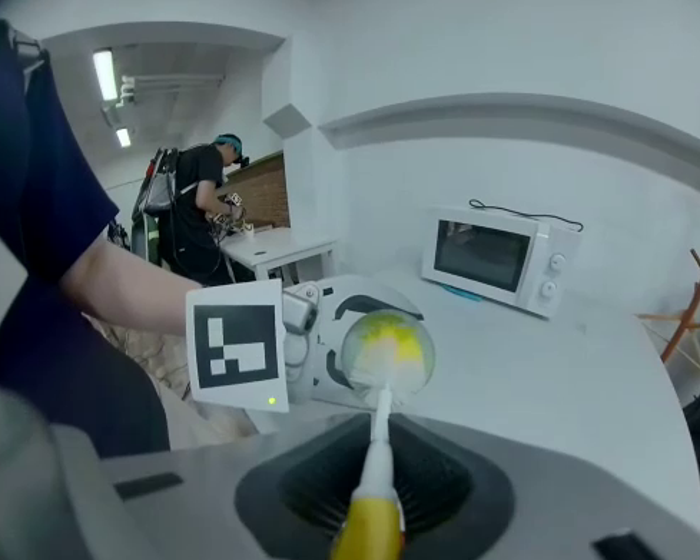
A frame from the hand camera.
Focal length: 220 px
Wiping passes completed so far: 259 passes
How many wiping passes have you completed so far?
I have completed 259 passes so far.

Order the spot at pixel (x=448, y=122) and the spot at pixel (x=391, y=374) by distance to the camera: which is closest?
The spot at pixel (x=391, y=374)

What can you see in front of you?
You can see a tool with a yellow handle and white shaft, a clear round object, a white table, an arm beside a black and white marker, and another person working at a table further back.

what depth is the desk near (x=282, y=247) at
In inches, please.
52.7 in

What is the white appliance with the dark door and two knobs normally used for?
Heating food

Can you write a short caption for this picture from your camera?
A yellow-handled tool reaches towards a clear round container on a white table while someone works in the background.

how far behind the spot at pixel (x=558, y=298), depth-wise, is the spot at pixel (x=322, y=188)? In inches, please.
40.6 in

Relative to the camera, is the spot at pixel (x=473, y=229) farther off than the spot at pixel (x=488, y=131)? Reply YES or NO.
NO

